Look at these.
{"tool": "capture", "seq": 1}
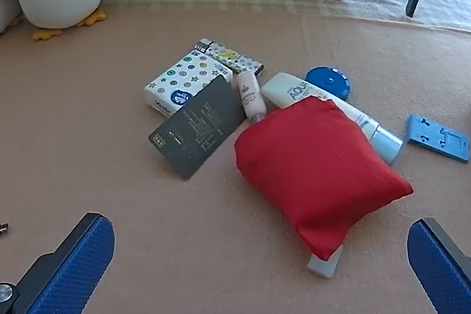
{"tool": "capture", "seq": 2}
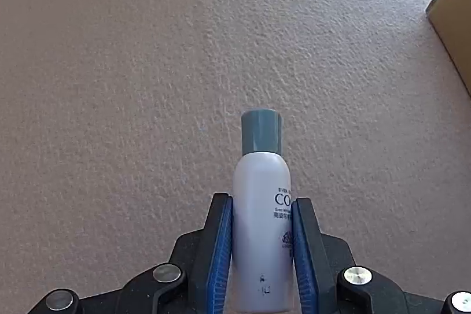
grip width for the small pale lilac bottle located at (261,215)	1.9 cm
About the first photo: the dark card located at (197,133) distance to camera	31.2 cm
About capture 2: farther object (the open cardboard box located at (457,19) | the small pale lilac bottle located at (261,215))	the open cardboard box
